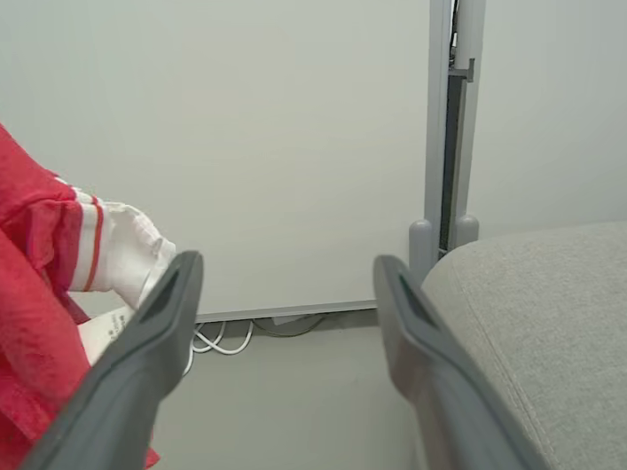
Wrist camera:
What distance separates the spot at pixel (348, 77) from the camera? (Unit: mm) Return JSON.
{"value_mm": 664}
What's the z-distance of the spot at pixel (412, 27) from the camera? (Unit: mm) Return JSON.
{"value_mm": 638}
Who's closer to the camera, the spot at pixel (421, 158) or the spot at pixel (442, 416)? Return JSON.
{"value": "spot at pixel (442, 416)"}
